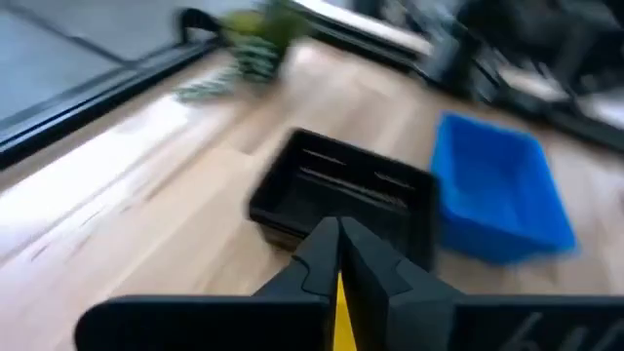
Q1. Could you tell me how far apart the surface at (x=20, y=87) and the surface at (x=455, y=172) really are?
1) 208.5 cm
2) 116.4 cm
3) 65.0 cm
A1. 1

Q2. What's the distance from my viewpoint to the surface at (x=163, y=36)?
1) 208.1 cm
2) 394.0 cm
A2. 1

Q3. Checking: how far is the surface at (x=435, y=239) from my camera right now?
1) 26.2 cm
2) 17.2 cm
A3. 1

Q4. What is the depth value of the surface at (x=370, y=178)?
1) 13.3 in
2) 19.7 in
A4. 1

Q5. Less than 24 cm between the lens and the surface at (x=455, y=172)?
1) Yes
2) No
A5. 2

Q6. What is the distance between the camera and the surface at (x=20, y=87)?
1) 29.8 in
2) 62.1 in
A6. 2

